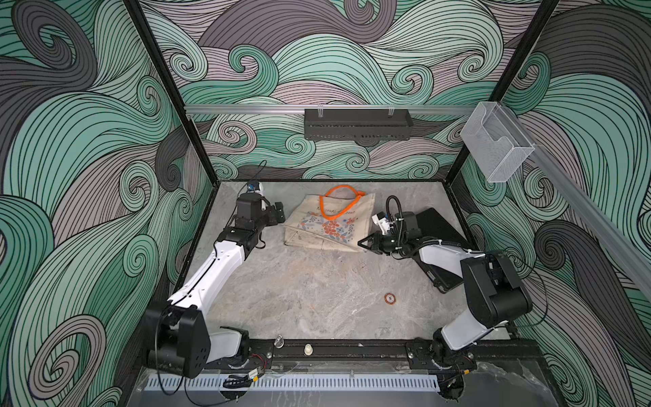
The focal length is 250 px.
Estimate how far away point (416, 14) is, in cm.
75.3
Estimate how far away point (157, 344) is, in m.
0.408
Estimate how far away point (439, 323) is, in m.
0.813
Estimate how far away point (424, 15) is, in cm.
75.8
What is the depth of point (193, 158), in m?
1.092
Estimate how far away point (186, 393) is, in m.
0.682
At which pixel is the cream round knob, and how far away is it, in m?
(309, 350), 0.726 m
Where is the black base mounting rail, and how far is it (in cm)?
(269, 351), 75.5 cm
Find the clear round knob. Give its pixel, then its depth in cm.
(279, 343), 75.2 cm
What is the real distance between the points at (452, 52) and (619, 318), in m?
0.851
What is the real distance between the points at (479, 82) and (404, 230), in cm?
63.5
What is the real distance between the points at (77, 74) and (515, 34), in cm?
123.3
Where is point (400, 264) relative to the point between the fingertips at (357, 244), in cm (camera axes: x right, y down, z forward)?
17.3, 8.5, 4.5
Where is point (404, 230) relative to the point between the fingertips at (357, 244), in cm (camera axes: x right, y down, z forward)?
12.0, -6.7, -15.3
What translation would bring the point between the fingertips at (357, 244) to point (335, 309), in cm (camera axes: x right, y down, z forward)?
-8.5, 21.2, -6.2
